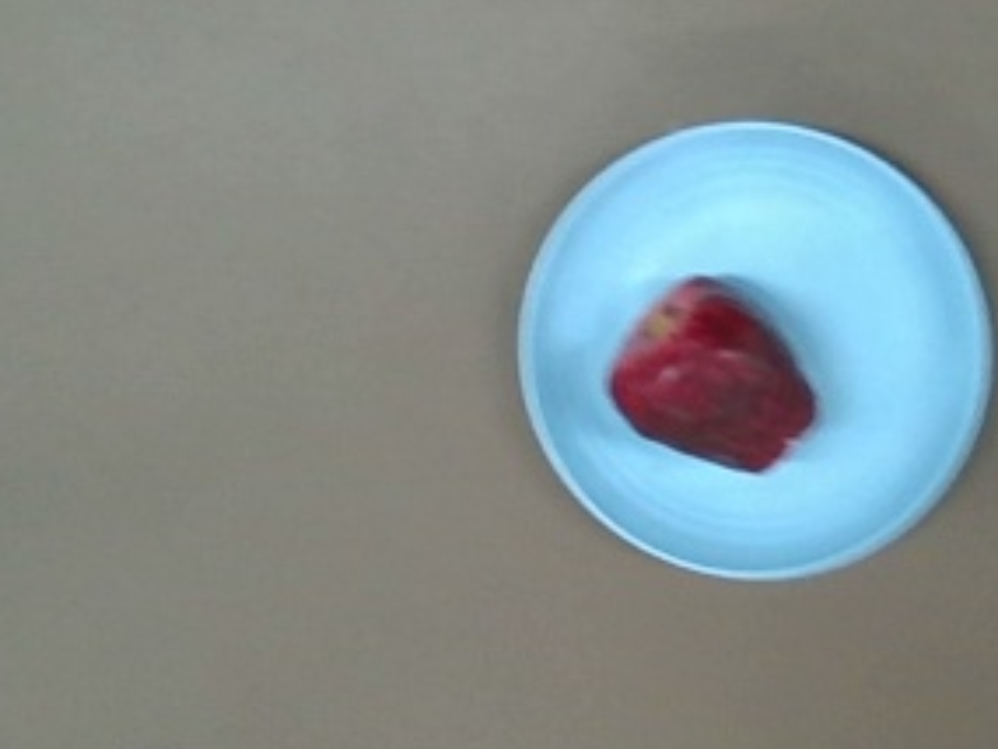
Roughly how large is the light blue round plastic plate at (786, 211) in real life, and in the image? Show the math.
Real size ~ 20.1 cm
Edges: (520, 350), (989, 350)
Size in pixels = 989 - 520 = 469 px
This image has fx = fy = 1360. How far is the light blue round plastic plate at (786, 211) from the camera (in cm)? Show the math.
Depth = focal length * real size / size in pixels = 1360 * 20.1 / 469 = 58.3 cm
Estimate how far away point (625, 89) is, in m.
0.592
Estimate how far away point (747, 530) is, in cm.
60.2
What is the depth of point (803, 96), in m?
0.585
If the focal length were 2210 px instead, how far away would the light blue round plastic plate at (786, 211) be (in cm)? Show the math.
Depth = focal length * real size / size in pixels = 2210 * 20.1 / 469 = 94.7 cm
